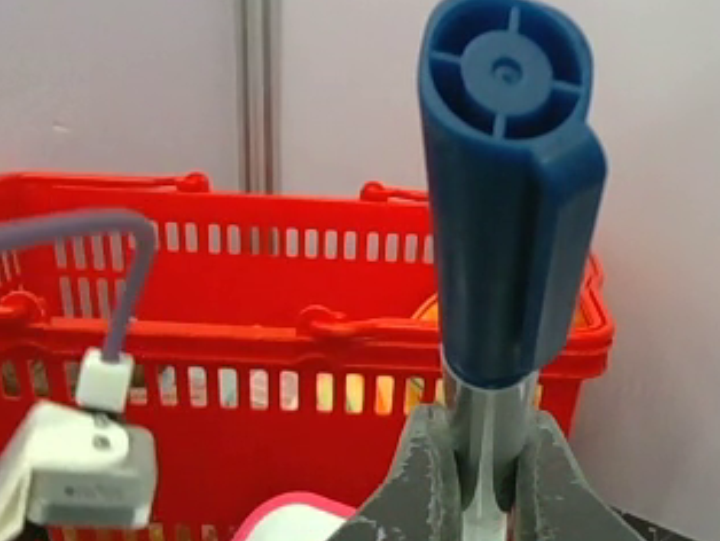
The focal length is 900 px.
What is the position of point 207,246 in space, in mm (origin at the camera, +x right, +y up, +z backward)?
(-120, 18, -756)

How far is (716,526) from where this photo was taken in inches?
25.96

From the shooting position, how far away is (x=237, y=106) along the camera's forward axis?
0.909 meters

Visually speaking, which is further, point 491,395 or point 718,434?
point 718,434

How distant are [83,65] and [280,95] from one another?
0.190 m

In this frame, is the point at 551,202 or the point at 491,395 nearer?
the point at 551,202

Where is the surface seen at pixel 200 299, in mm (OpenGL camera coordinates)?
(-127, -25, -766)

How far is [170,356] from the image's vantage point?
462 mm

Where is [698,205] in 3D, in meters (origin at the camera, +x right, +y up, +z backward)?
(0.245, 0.048, -0.627)

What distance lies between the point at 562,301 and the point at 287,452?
42.1 centimetres

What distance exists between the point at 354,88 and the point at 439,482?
757 mm

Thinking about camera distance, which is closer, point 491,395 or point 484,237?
point 484,237

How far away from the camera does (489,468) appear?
0.119 metres

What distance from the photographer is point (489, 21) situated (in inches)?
2.46

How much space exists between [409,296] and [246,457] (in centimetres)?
29.0

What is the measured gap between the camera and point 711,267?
62.8 centimetres

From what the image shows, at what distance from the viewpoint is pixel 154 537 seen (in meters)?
0.520

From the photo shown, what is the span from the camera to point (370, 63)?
2.707 ft

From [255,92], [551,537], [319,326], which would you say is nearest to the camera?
[551,537]

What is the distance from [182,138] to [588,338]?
0.538m

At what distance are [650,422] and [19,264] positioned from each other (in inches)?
20.14

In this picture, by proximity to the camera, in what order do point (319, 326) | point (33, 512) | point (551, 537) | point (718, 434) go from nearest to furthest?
point (551, 537)
point (33, 512)
point (319, 326)
point (718, 434)

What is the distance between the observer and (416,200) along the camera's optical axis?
73.3 centimetres
